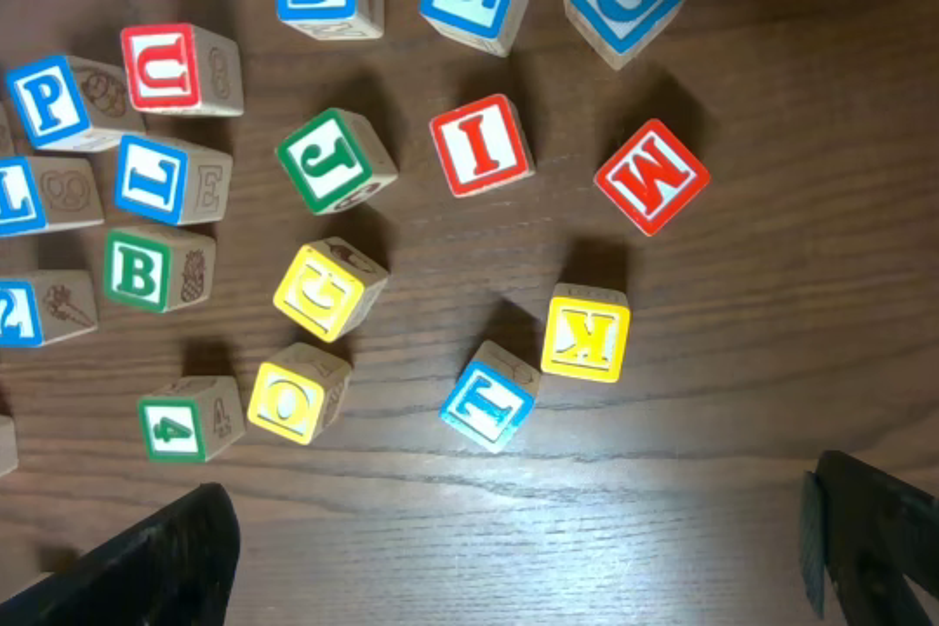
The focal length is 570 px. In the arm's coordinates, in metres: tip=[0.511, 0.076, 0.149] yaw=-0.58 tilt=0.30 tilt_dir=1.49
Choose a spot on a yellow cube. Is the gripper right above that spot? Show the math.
Yellow cube: pixel (590, 313)
Spot straight below the gripper: (553, 347)
Error right in the image ~ 0.014 m
Error up in the image ~ 0.014 m
Image right, in the arm's axes = (cos(yaw), sin(yaw)) = (cos(-0.58), sin(-0.58)) = (0.836, -0.548)
Image up, in the arm's axes = (-sin(yaw), cos(yaw)) = (0.548, 0.836)
Move = error right * image right + error up * image up = 0.014 * (0.836, -0.548) + 0.014 * (0.548, 0.836) = (0.019, 0.004) m
New position = tip + move = (0.511, 0.076) + (0.019, 0.004) = (0.530, 0.080) m
Distance to move = sqrt(0.019**2 + 0.004**2) = 0.019 m
Lined up (within 0.02 m)? 0.019 < 0.02, so yes
